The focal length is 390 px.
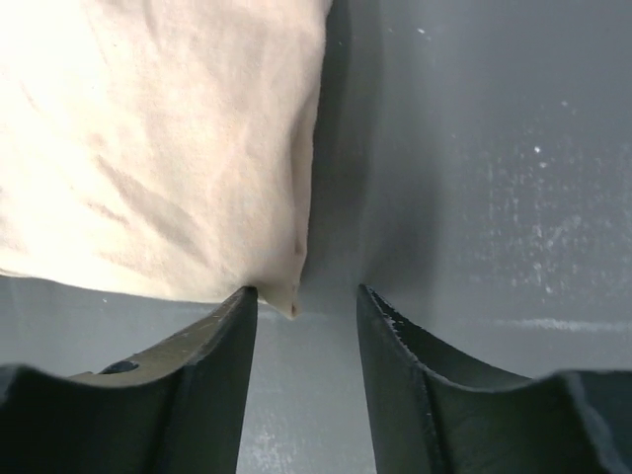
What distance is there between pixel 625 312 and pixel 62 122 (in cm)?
20.7

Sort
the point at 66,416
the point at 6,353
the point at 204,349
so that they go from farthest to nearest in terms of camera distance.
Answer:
1. the point at 6,353
2. the point at 204,349
3. the point at 66,416

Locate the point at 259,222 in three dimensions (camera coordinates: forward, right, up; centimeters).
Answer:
(12.8, -1.9, 0.6)

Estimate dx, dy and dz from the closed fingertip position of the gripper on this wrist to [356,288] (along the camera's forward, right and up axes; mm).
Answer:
(4, 20, 1)

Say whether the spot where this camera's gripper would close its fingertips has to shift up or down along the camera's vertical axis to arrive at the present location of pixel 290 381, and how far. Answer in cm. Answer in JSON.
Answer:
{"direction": "down", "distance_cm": 4.3}

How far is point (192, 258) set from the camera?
5.30 inches

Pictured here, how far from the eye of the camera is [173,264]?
137 millimetres

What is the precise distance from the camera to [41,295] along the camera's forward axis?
206 mm

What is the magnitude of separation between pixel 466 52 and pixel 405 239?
0.065 meters

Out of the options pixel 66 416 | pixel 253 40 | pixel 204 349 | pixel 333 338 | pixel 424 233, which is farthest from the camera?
pixel 333 338

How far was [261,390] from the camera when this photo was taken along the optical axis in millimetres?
179

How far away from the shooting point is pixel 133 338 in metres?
0.194

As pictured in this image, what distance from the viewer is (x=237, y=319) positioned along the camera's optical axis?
0.106 m

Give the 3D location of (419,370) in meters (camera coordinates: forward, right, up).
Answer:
(0.072, 0.019, -0.024)

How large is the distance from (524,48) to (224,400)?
131 millimetres

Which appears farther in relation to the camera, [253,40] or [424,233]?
[424,233]

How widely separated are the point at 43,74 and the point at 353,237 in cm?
12.5

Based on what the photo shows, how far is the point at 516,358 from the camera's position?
14.1 centimetres

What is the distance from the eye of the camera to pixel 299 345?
0.167 metres

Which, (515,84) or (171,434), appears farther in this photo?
(515,84)

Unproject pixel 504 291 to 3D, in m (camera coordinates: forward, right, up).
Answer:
(0.137, 0.067, -0.018)

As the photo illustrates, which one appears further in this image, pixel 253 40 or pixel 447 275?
pixel 447 275

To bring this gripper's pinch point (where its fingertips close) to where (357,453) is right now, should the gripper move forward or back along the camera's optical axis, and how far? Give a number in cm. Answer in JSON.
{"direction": "forward", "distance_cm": 2.3}

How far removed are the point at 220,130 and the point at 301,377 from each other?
110 millimetres

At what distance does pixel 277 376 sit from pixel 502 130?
0.134 meters

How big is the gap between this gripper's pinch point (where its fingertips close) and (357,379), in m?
0.046

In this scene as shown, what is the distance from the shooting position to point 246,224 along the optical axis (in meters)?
0.129
